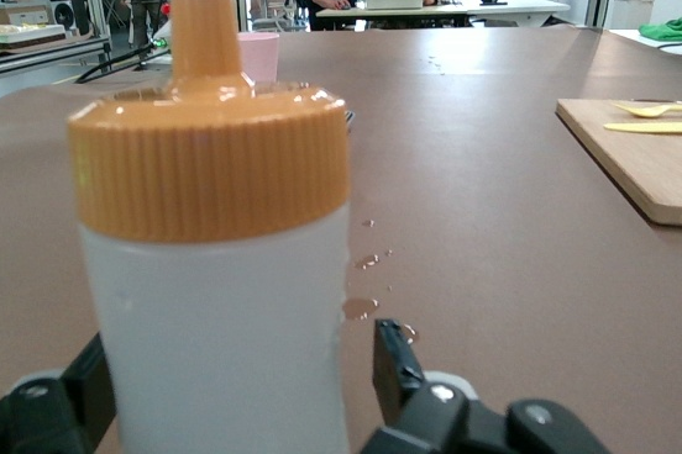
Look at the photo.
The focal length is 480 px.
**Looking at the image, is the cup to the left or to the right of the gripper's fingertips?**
left

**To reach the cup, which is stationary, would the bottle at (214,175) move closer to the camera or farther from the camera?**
farther

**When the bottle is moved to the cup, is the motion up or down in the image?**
up

